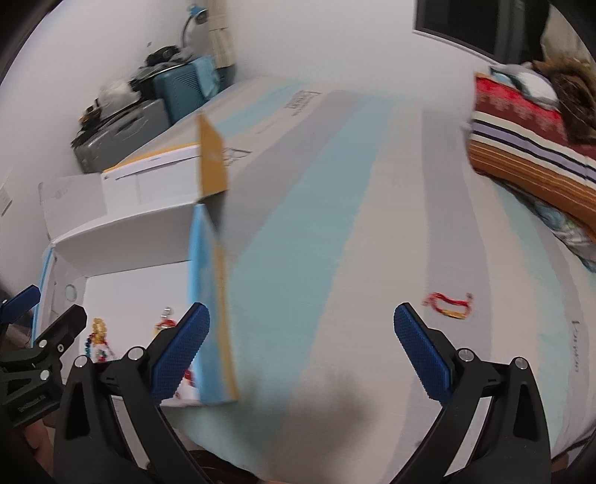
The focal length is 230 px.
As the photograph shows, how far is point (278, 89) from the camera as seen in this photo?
37.02 inches

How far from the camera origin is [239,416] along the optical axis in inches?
8.46

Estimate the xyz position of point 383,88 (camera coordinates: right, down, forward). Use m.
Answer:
(0.391, -0.758, 0.890)

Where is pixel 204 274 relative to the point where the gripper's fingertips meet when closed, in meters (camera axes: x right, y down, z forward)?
(-0.111, -0.002, 0.104)

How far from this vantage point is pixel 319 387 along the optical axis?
0.240 metres

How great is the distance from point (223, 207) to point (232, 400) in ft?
1.144

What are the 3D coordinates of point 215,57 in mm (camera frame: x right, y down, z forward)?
(-474, -994, 857)

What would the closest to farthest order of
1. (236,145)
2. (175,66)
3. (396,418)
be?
(396,418), (236,145), (175,66)

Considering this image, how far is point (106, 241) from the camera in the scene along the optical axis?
26.3cm

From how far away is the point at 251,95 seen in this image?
2.975 ft

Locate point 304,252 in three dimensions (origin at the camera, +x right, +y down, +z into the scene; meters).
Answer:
(0.001, 0.016, 0.370)

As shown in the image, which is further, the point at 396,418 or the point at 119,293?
the point at 119,293

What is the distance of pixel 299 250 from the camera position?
1.227 feet

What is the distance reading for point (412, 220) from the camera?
0.431 m

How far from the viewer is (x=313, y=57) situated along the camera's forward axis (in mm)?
883

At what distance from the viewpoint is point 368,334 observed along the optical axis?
283 mm

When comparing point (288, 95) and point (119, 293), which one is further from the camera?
point (288, 95)

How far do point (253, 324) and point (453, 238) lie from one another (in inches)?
16.13

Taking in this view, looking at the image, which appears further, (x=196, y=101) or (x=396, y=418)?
(x=196, y=101)

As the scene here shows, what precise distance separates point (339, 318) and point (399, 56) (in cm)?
114.2

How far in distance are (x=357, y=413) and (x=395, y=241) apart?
0.954ft

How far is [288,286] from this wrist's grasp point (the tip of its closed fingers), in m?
0.204

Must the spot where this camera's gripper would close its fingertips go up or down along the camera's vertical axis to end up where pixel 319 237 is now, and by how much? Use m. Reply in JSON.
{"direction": "up", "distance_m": 0.046}

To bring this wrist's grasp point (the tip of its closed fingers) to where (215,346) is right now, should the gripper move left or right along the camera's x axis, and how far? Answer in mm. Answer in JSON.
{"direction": "left", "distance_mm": 96}

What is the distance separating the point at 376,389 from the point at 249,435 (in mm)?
168

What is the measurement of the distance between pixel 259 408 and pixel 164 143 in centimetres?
84.1

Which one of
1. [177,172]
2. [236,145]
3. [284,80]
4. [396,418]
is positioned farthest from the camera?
[284,80]
